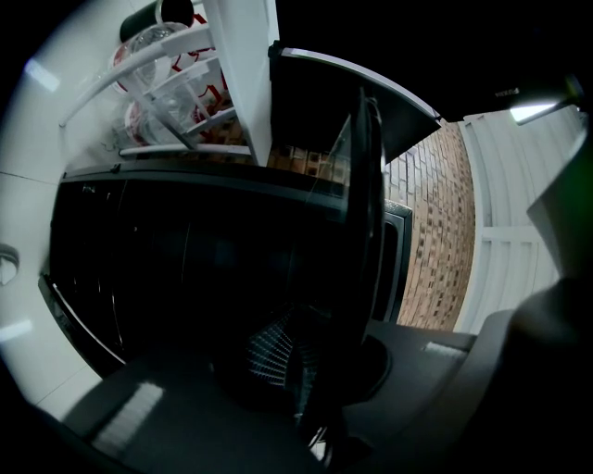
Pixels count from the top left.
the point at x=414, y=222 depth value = 61.6 centimetres
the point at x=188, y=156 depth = 48.3 centimetres
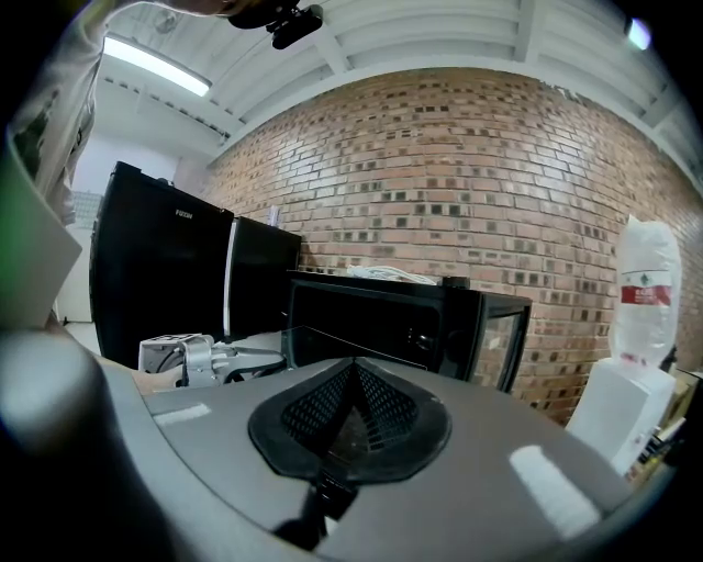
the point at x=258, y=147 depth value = 117.1 centimetres
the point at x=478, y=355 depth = 16.7 centimetres
